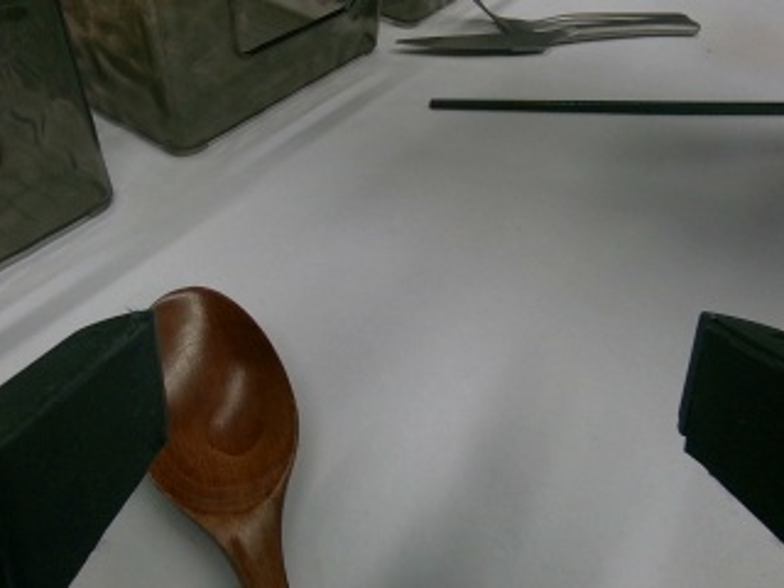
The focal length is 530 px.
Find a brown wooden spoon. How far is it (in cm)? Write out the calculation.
Location: (229, 425)
Endpoints: (222, 549), (226, 297)
Apparent size = √((226 − 222)² + (549 − 297)²) = 252 px
True size ≈ 6.7 cm
Depth = focal length × true size ÷ apparent size = 530 × 6.7 ÷ 252 = 14.1 cm
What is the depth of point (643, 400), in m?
0.171
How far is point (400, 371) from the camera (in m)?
0.168
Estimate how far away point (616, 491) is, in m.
0.150
